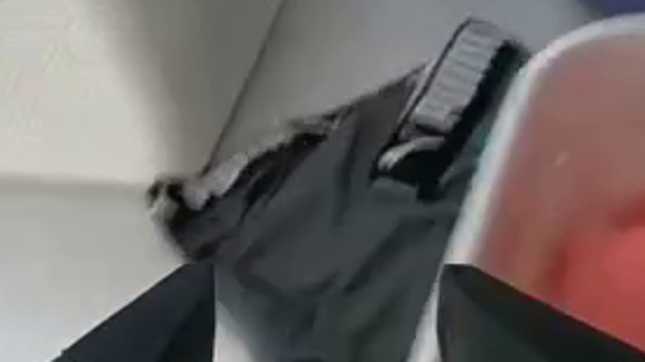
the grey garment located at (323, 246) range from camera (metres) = 0.41
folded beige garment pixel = No folded beige garment visible
